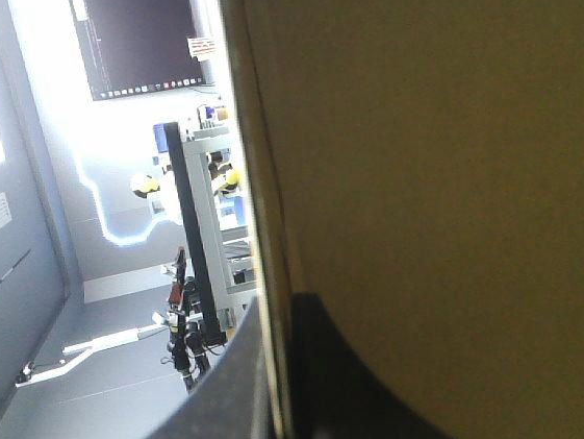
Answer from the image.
Q: From this vantage point, how far off is the spot at pixel (6, 131) in m?
A: 4.51 m.
Q: From this vantage point, how far off is the spot at pixel (158, 250) in m?
A: 5.43 m.
Q: From this vantage point, how far off is the spot at pixel (113, 314) in m?
A: 4.97 m.
Q: From this vantage point, how far off is the spot at pixel (145, 72) in m?
A: 4.99 m.
Q: From this vantage point, how far off is the spot at pixel (183, 344) in m?
A: 2.08 m.
Q: From this vantage point, how far off is the spot at pixel (202, 154) in m?
A: 1.89 m.
Q: how far away is the spot at pixel (179, 65) from the camera in this shot
Measure in m.
A: 5.05 m.
